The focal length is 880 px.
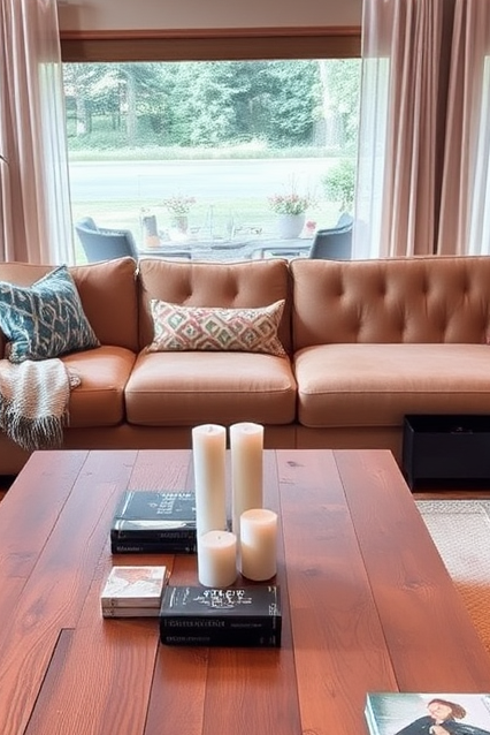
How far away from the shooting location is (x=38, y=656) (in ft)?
5.31

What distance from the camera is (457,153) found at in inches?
178

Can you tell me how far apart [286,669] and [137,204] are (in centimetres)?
360

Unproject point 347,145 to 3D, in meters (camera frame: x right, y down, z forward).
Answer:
(0.54, -1.16, 4.73)

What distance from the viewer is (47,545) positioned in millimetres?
2061

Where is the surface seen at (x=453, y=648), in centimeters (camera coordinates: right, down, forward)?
(39, 52, 163)

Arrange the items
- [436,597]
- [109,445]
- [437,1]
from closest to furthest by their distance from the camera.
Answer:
[436,597] < [109,445] < [437,1]

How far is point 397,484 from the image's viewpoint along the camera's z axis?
2440mm

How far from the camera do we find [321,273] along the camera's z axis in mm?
4069

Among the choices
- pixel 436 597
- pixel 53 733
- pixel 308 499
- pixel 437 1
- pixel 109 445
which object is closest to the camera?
pixel 53 733

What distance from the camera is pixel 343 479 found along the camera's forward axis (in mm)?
2461

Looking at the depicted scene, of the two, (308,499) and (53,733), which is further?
(308,499)

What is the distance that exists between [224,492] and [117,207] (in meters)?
3.17

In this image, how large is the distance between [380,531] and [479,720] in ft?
2.50

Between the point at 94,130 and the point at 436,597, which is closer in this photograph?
the point at 436,597

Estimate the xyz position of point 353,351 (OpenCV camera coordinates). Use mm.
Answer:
(465, -61, 3823)

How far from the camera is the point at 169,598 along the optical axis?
5.70 feet

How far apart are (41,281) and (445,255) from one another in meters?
2.00

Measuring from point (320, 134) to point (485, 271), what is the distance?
1250 mm

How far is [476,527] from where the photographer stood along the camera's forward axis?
128 inches

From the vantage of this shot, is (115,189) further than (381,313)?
Yes

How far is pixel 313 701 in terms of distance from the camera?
149 centimetres

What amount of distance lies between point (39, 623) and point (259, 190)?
346cm
